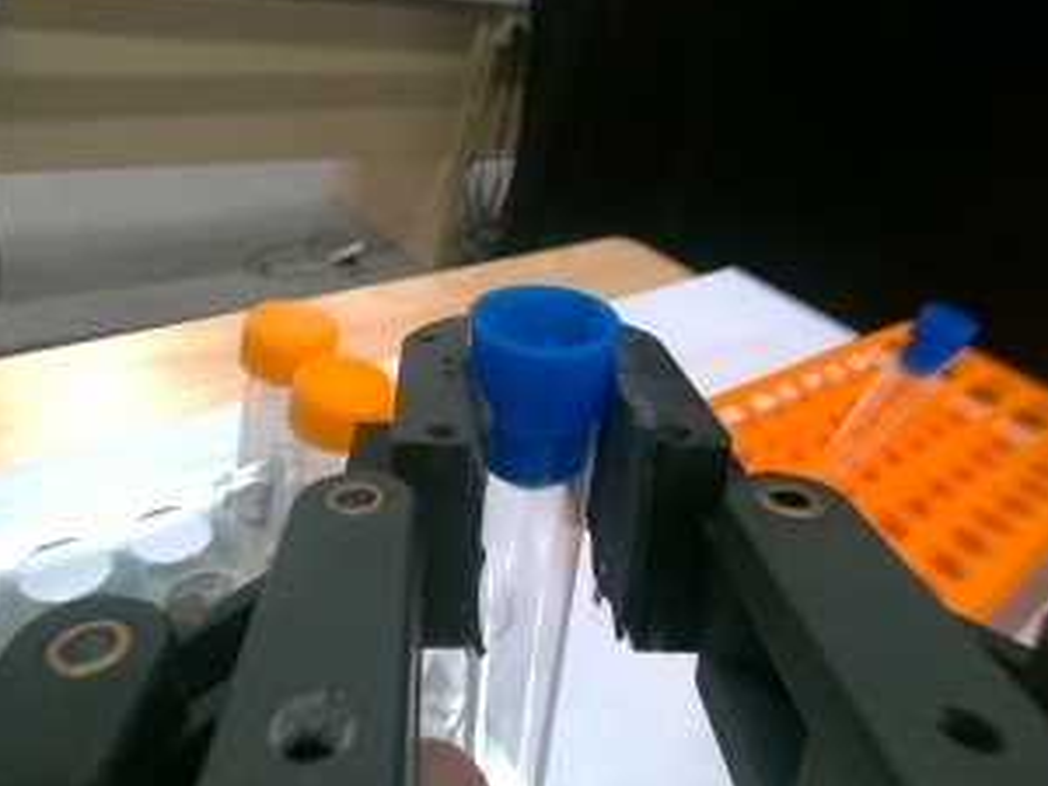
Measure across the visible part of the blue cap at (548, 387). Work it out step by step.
Physical size ≈ 1.6 cm
Opposite edges: (480, 387), (609, 387)
Size in the image = 609 − 480 = 129 px
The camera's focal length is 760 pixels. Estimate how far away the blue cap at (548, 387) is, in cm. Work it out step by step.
Distance = focal length × physical size ÷ size in the image = 760 × 1.6 ÷ 129 = 9.4 cm
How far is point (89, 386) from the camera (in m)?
0.37
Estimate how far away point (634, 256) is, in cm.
62.4
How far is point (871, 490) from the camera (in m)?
0.29
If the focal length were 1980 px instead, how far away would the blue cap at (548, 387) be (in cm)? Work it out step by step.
Distance = focal length × physical size ÷ size in the image = 1980 × 1.6 ÷ 129 = 24.6 cm
